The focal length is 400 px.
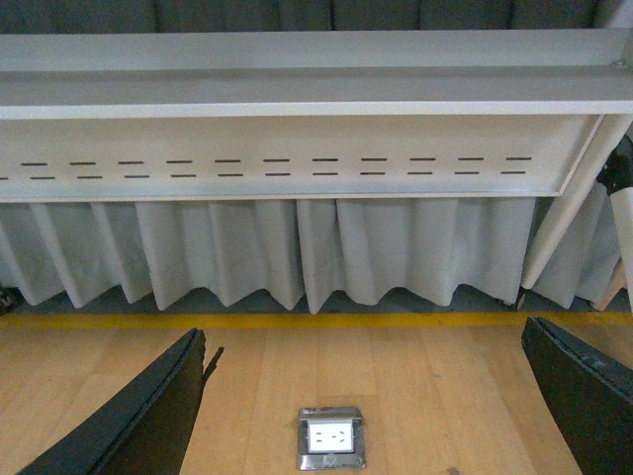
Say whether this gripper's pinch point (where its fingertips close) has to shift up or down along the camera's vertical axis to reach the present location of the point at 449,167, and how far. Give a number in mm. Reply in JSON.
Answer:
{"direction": "up", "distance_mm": 164}

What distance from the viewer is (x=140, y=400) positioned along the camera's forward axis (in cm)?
7.3

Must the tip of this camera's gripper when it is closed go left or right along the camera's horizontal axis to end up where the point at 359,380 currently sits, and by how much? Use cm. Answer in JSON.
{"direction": "right", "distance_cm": 7.9}

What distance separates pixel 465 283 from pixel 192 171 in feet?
2.406

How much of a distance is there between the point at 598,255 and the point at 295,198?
72.5 cm

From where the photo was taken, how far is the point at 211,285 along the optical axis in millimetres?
968

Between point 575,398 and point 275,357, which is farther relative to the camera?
point 275,357

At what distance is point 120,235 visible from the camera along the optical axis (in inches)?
34.17

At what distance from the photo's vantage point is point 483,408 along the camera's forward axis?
0.741 m

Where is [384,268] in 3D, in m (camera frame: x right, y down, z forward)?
(0.161, 0.063, 0.946)

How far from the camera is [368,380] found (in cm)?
80.3

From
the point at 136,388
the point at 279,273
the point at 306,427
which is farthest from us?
the point at 279,273

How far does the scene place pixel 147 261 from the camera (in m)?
0.868

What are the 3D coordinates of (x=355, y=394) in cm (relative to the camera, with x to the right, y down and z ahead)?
(7.6, 30.1, 77.7)

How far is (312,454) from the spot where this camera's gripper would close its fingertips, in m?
0.637

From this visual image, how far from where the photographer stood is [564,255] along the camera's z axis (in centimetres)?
91.4

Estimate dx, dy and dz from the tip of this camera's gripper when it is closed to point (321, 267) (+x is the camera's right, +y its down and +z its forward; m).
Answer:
(0.003, 0.034, 0.782)

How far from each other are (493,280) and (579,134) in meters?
0.366

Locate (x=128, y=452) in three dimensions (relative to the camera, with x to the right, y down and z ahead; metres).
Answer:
(-0.032, 0.036, 0.066)

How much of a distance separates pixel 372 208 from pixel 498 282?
0.344m

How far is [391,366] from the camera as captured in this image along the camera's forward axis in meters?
0.831

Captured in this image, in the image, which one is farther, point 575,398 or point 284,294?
point 284,294

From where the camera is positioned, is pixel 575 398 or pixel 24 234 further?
pixel 24 234

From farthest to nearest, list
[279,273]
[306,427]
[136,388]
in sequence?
[279,273] → [306,427] → [136,388]

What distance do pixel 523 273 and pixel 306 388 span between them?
0.559 metres

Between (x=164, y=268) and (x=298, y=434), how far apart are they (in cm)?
45.9

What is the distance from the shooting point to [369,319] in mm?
954
